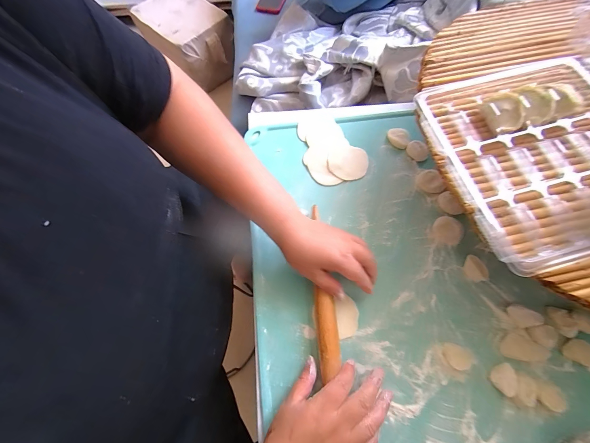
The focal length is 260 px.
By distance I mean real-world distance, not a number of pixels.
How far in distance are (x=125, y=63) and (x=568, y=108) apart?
451 millimetres

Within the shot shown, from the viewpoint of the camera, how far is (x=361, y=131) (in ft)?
1.488

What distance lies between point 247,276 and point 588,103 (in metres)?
0.844

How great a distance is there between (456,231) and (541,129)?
15.3 centimetres

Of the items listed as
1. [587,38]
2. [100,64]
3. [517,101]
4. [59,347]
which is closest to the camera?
[59,347]

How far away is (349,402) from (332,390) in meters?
0.019

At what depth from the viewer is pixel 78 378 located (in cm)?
14.6

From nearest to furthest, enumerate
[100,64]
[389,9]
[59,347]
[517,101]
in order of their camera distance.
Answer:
[59,347] → [100,64] → [517,101] → [389,9]

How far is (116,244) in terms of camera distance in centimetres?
17.8

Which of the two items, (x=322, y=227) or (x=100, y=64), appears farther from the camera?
(x=322, y=227)

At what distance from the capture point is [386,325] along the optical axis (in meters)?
0.340

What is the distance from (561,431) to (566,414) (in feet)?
0.061

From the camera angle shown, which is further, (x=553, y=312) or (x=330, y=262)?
(x=553, y=312)

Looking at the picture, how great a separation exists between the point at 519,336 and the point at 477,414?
0.357 feet

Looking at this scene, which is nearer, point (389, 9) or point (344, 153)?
point (344, 153)

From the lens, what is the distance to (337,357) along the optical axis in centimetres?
30.2

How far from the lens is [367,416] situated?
0.870ft

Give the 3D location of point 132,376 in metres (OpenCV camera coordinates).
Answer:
(-0.106, 0.101, 0.172)

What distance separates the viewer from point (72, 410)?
0.141 m

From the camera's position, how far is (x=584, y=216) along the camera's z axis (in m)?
0.265

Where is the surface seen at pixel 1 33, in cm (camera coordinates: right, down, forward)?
(-16.5, -10.5, 14.8)

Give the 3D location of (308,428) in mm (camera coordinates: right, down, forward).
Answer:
(13, 203, 257)

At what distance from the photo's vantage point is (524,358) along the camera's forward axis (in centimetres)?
31.3
